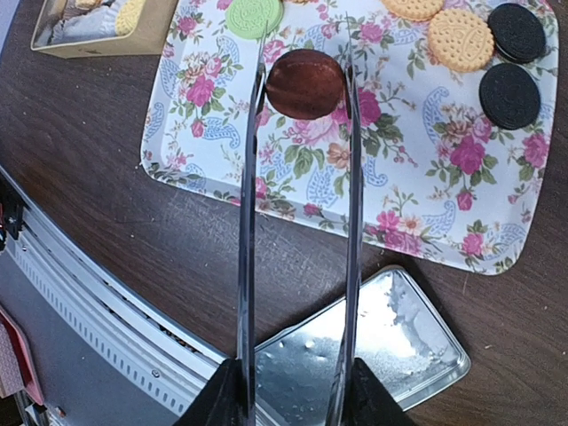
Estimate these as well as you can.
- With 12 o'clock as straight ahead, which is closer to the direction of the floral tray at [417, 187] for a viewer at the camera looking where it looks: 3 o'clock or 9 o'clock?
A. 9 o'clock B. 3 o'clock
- B
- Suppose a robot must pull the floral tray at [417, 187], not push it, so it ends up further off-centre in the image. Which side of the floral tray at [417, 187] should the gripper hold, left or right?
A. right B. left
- A
